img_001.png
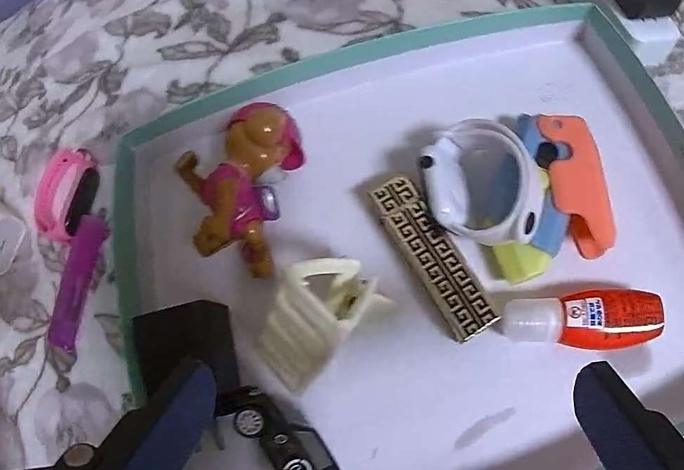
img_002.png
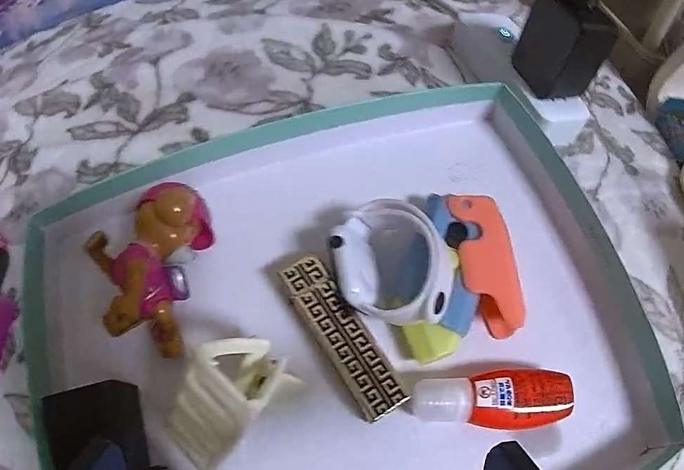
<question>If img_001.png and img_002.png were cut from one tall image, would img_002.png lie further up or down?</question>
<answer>up</answer>
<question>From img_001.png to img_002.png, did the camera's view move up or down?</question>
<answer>up</answer>
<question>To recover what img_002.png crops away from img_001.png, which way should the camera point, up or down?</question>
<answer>down</answer>
